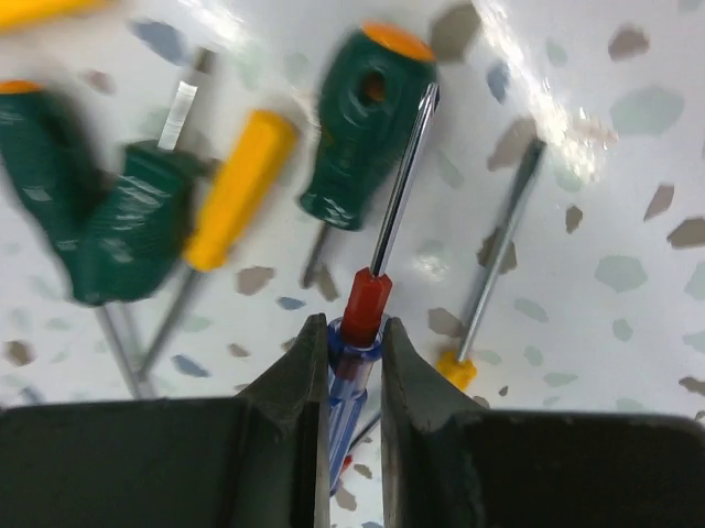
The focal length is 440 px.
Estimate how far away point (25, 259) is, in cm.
19.7
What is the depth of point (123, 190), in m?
0.15
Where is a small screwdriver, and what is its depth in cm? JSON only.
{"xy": [456, 367], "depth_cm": 18.3}
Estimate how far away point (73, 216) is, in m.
0.16
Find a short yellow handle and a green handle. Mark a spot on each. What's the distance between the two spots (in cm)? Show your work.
Short yellow handle: pixel (246, 176), depth ≈ 14.6 cm
Green handle: pixel (372, 88), depth ≈ 11.5 cm
Offset in the image plane ≈ 4.5 cm
Depth offset = 14.6 - 11.5 = 3.1 cm
Straight-line distance = √(offset in the image plane² + depth offset²) = √(4.5² + 3.1²) = 5.5 cm
